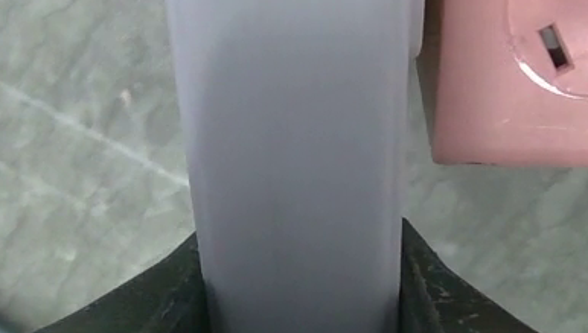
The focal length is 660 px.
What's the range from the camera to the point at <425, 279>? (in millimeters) 101 millimeters
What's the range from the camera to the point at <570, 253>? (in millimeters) 193 millimeters
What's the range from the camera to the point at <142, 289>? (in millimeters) 99 millimeters
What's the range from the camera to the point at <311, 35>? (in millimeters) 82 millimeters
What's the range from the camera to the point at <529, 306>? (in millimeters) 204 millimeters
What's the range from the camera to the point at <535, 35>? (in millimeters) 96 millimeters
